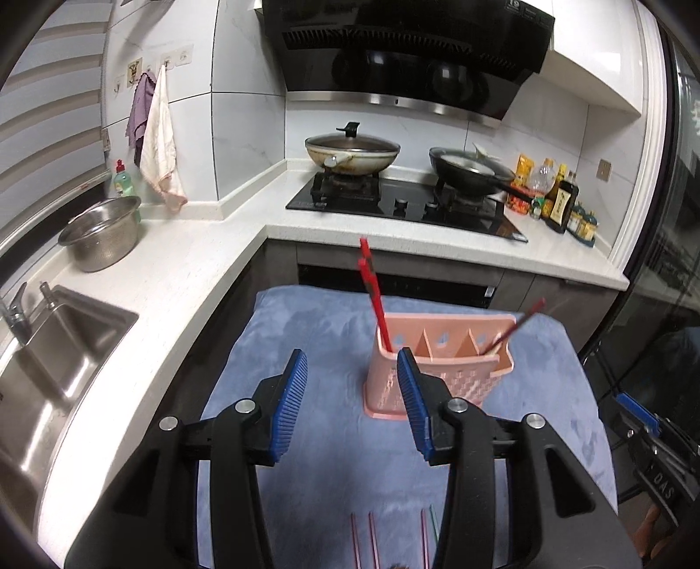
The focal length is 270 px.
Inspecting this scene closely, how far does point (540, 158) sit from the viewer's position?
0.95 m

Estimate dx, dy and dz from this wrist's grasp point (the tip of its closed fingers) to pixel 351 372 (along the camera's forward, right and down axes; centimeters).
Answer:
(27.5, 0.2, 10.3)

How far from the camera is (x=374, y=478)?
0.896 feet

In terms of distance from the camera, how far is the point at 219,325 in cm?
49.3

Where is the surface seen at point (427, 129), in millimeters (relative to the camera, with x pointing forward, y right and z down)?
(979, 324, -656)

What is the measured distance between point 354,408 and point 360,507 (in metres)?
0.15

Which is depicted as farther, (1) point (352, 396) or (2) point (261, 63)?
(2) point (261, 63)

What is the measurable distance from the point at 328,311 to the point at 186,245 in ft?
1.27

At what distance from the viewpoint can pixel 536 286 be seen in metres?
0.71

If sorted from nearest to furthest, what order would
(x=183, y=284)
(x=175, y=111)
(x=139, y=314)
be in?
(x=139, y=314)
(x=183, y=284)
(x=175, y=111)

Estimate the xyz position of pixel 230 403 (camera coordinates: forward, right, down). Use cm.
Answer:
(33.9, -17.6, 17.5)

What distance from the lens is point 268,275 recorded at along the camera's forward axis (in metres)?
0.77

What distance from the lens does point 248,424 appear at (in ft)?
0.23

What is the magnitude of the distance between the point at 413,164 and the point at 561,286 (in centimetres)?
78.4

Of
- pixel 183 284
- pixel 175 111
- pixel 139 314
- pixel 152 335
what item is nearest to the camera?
pixel 152 335

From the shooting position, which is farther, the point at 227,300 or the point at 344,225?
the point at 344,225

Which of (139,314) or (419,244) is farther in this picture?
(419,244)

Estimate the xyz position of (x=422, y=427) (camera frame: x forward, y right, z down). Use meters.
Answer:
(0.072, 0.022, 0.044)

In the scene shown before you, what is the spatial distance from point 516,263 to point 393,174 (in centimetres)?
66.8

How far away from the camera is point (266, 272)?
75.7 cm

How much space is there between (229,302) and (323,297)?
20.5 cm

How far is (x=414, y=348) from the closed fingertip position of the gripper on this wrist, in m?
0.23

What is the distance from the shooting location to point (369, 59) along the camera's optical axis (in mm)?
712

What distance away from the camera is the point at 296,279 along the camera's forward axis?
783mm

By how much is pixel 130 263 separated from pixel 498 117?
1.34 meters

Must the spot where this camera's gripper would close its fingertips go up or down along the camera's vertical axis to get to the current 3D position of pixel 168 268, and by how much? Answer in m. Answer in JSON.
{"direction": "up", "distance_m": 0.067}

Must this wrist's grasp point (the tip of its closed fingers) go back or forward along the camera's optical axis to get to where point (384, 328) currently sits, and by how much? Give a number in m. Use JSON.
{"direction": "forward", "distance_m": 0.155}
